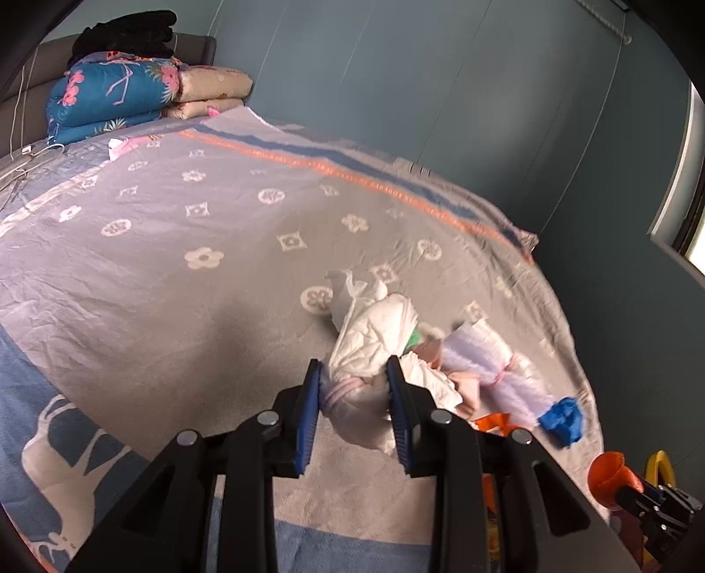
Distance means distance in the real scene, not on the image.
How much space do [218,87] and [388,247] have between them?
4.948ft

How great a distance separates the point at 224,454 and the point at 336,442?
0.138 metres

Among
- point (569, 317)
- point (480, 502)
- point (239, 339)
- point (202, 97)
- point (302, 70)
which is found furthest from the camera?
point (302, 70)

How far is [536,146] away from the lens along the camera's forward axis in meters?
1.101

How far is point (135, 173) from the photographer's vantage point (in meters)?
0.357

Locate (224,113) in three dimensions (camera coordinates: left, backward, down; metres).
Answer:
(0.427, -0.667, -0.617)

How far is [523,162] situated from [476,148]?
29.6 cm

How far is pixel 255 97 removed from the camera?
1.381m

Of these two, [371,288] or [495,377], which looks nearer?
[371,288]

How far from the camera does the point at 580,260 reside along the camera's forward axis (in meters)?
0.911

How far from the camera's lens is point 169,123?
820mm

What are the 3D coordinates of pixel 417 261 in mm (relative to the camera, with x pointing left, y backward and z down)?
(-100, -410, -59)

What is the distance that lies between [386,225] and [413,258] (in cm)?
9.3

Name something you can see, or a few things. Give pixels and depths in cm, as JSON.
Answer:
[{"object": "grey patterned bedspread", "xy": [176, 265], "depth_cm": 25.8}]

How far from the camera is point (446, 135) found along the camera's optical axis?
1.260 meters

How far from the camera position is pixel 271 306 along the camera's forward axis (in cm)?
26.7

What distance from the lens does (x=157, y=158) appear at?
40.9 cm

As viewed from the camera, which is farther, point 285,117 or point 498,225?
point 285,117
